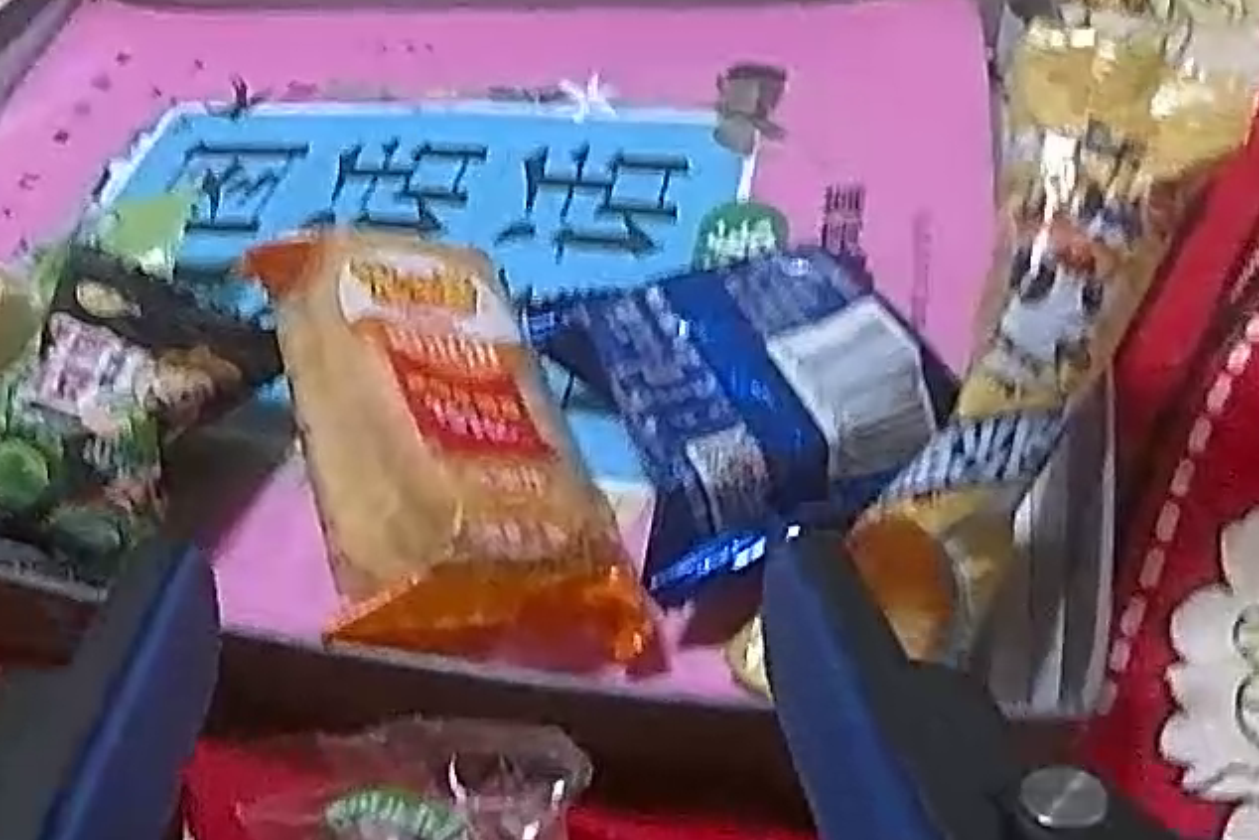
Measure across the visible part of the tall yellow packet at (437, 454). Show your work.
Physical size ≈ 4.4 cm
Edges: (312, 482), (564, 427)
Size in pixels = √((564 − 312)² + (482 − 427)²) = 258 px
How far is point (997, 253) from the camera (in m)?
0.173
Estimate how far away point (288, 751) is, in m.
0.183
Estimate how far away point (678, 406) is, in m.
0.197
